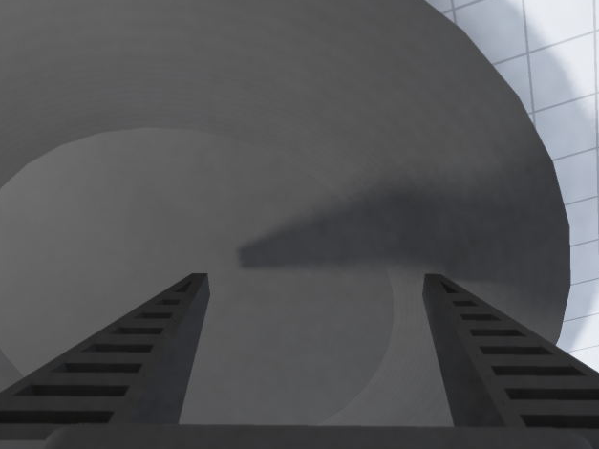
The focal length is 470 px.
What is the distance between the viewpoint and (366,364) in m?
0.183

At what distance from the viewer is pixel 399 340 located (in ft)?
0.574

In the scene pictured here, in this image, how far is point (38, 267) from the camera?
0.162 m

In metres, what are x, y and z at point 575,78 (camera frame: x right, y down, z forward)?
(0.077, -0.041, 0.129)

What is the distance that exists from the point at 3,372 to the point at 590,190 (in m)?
0.224

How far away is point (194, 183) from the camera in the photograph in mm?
144

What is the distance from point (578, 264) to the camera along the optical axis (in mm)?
162

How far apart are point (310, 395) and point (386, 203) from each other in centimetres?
9.4

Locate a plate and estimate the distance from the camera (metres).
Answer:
(222,179), 0.143 metres

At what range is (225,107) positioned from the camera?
0.128 m

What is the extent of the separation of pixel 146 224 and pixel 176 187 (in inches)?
0.69

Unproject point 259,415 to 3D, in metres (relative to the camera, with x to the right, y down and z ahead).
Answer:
(-0.017, 0.082, 0.200)

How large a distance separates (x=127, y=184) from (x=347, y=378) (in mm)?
112

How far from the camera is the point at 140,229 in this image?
15.3 centimetres

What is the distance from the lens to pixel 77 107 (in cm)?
13.0
